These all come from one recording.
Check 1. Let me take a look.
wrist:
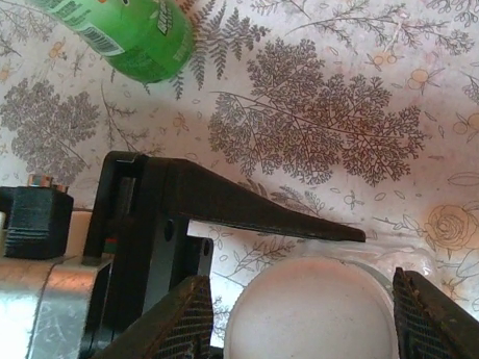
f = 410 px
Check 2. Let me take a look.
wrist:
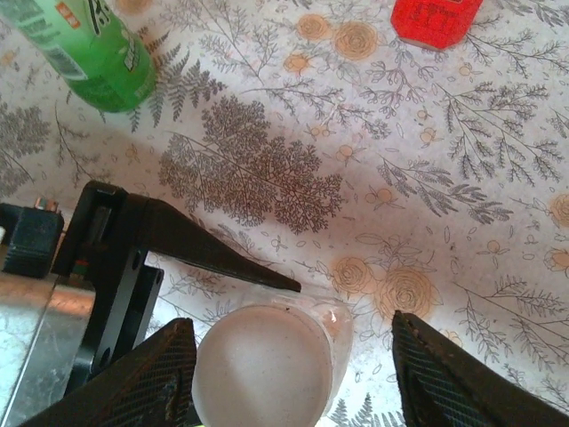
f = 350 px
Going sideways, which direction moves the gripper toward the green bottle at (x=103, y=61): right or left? left
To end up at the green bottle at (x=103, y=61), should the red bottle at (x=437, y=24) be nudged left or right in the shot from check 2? left
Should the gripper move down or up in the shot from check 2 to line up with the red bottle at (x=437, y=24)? up
